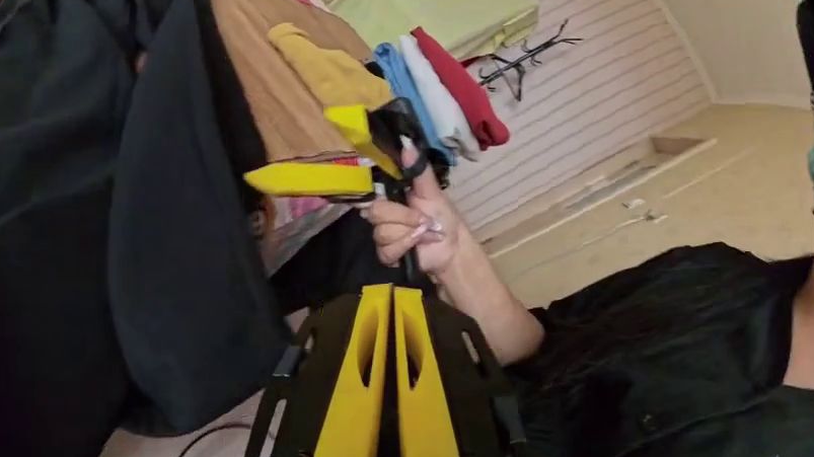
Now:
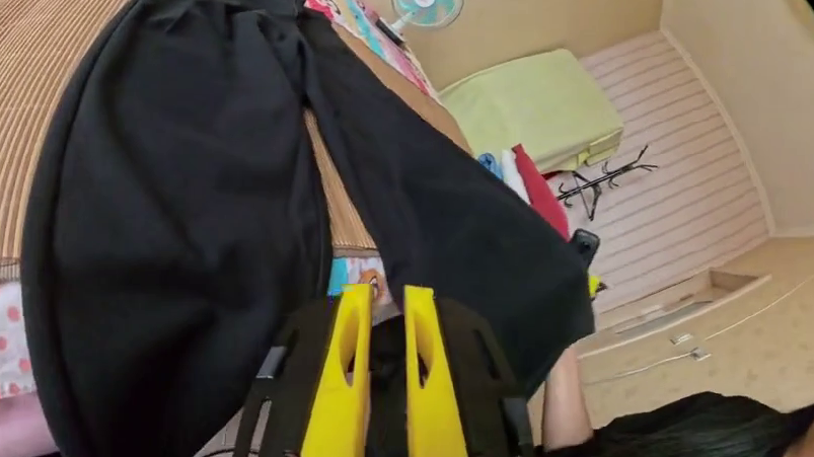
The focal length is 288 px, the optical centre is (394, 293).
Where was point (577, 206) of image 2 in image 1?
[501, 89]
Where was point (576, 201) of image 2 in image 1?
[499, 84]
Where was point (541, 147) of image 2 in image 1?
[453, 35]
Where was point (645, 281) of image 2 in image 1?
[585, 154]
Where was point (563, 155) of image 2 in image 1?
[477, 40]
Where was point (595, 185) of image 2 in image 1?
[517, 65]
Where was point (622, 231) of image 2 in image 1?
[553, 107]
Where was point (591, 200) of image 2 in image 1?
[515, 80]
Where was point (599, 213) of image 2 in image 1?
[526, 92]
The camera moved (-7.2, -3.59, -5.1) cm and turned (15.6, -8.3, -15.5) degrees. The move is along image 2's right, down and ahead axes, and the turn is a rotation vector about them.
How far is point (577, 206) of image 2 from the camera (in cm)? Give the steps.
Same point in image 1: (501, 89)
Lens distortion: too large to triangulate
Depth by eye ≈ 224.4 cm
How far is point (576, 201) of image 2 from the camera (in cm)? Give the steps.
Same point in image 1: (499, 84)
Lens distortion: too large to triangulate
Depth by eye ≈ 223.8 cm
